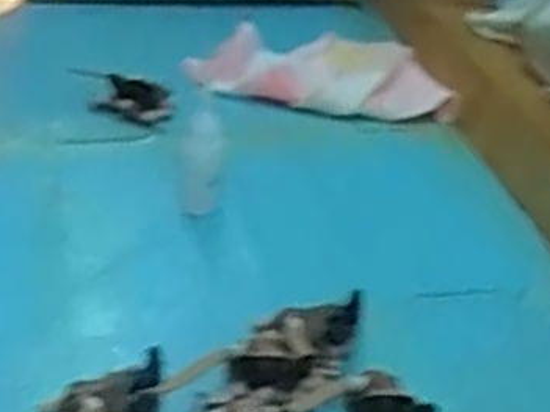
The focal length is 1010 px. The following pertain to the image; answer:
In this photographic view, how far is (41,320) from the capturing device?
0.555 meters

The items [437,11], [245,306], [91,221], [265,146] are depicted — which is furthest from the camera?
[437,11]

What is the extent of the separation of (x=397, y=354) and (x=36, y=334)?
19.2 cm

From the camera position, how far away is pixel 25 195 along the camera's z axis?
654 mm

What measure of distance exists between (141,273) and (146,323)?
46 millimetres

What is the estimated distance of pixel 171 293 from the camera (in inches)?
23.14

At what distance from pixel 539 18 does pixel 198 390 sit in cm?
40.3

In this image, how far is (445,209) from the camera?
68.3cm

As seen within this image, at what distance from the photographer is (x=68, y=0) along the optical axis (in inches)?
36.48

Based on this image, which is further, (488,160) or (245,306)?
(488,160)

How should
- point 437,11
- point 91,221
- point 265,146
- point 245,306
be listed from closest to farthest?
point 245,306, point 91,221, point 265,146, point 437,11

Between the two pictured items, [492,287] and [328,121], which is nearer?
[492,287]

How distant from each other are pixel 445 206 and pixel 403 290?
0.104 metres

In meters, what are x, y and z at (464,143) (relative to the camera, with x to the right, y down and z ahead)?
(0.146, -0.048, 0.771)

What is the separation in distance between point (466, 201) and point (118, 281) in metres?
0.249

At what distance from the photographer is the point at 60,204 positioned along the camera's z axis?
0.649 meters

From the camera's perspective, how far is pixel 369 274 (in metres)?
0.609

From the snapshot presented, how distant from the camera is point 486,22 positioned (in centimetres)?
81.3

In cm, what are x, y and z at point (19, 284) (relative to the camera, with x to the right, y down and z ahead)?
(-14.3, 4.4, 57.9)

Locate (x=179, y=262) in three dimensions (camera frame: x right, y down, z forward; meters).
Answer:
(-0.057, 0.034, 0.611)

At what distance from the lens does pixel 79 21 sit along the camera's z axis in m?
0.909

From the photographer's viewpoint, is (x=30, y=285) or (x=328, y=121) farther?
(x=328, y=121)

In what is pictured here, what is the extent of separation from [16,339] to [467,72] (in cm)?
42.9
